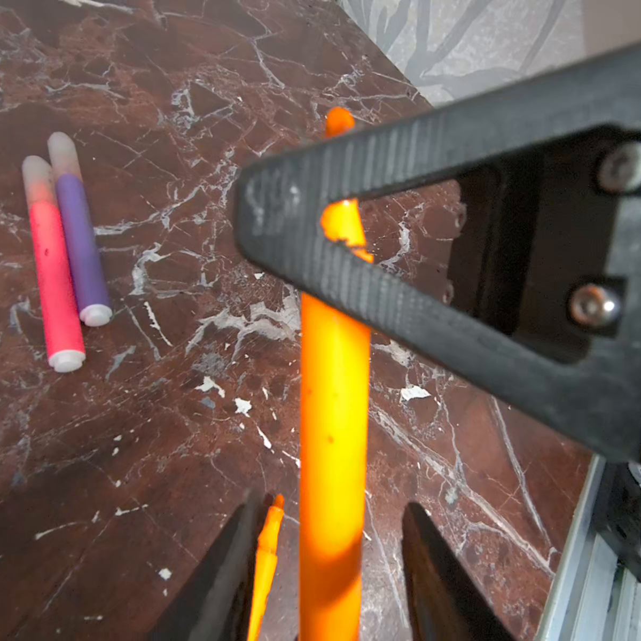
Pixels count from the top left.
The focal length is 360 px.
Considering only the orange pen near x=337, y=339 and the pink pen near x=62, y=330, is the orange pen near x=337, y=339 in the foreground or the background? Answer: The foreground.
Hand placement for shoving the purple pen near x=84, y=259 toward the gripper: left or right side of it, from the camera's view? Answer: Left.
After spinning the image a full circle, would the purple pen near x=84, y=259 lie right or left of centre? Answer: Left.
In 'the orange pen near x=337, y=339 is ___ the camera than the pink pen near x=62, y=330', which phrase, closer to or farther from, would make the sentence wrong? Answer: Farther from.
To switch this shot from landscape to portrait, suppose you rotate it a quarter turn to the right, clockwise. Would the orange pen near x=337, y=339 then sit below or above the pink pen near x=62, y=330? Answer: Below.
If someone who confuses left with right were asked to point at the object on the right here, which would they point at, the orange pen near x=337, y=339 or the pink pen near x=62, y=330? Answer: The pink pen.
